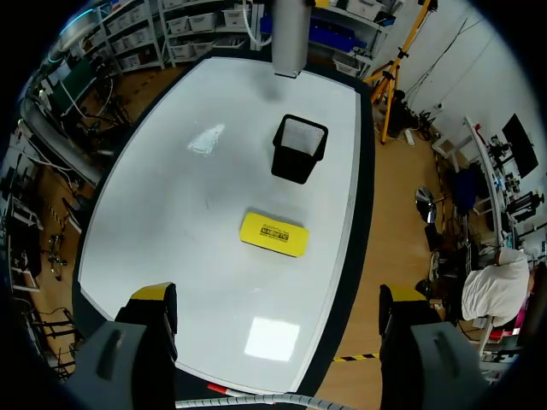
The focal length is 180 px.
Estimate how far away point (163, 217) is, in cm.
30.0
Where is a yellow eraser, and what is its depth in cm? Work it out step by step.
Pixel: (261, 231)
Endpoints: (242, 225), (306, 245)
Apparent size = sqrt((306 - 242)^2 + (245 - 225)^2) = 67 px
Physical size: about 11.0 cm
Depth = focal length * physical size / apparent size = 180 * 11.0 / 67 = 29.6 cm
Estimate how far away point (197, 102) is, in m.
0.39
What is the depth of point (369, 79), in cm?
124.5
